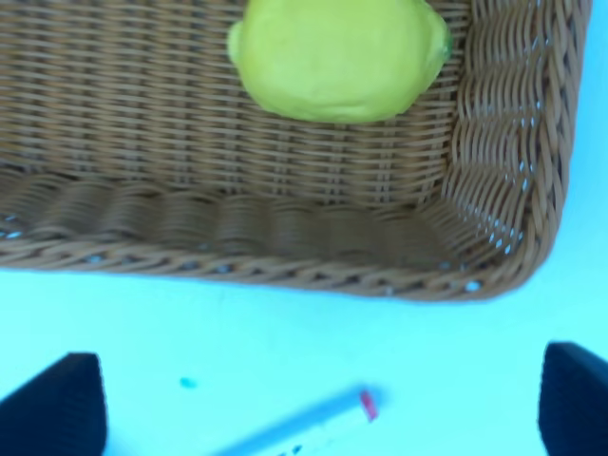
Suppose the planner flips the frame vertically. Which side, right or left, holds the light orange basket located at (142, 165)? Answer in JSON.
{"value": "left"}
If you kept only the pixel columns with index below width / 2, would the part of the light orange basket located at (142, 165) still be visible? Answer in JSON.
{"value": "yes"}
